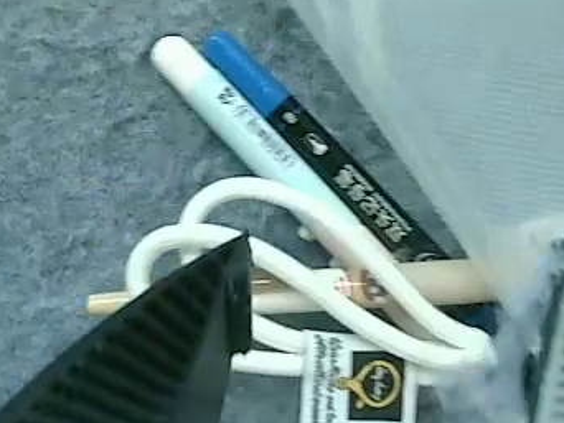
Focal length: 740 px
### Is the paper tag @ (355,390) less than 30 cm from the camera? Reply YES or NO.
YES

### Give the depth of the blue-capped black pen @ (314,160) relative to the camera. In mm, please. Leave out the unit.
198

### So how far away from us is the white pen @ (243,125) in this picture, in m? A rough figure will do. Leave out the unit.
0.19

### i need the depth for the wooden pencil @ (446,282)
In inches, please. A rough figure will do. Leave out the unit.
8

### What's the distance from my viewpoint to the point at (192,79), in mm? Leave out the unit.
193

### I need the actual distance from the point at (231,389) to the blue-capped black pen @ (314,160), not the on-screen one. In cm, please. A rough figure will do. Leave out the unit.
7

